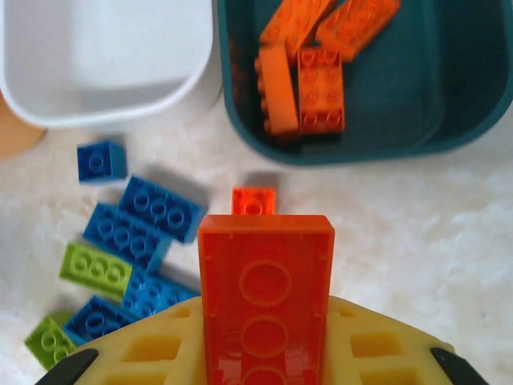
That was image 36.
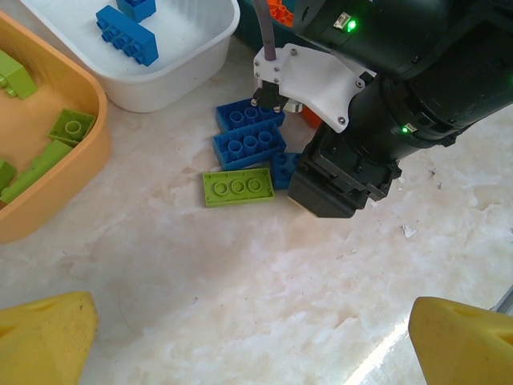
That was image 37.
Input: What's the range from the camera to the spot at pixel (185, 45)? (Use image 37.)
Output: roughly 36.4 centimetres
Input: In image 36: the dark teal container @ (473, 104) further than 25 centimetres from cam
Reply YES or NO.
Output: NO
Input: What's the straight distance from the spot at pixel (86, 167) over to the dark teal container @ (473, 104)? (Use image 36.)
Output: roughly 28.3 centimetres
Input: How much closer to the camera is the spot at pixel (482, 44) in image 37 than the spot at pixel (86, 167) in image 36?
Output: 12.1 centimetres
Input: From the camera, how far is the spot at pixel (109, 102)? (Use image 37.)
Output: roughly 32.3 centimetres
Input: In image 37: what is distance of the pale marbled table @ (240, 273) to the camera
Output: roughly 27.6 centimetres
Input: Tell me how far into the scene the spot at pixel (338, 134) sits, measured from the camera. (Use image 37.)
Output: roughly 21.8 centimetres
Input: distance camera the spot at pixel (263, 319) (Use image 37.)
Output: roughly 26.3 centimetres
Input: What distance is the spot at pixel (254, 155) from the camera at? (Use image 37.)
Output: roughly 30.2 centimetres
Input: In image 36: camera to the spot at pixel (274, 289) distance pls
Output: roughly 8.0 centimetres
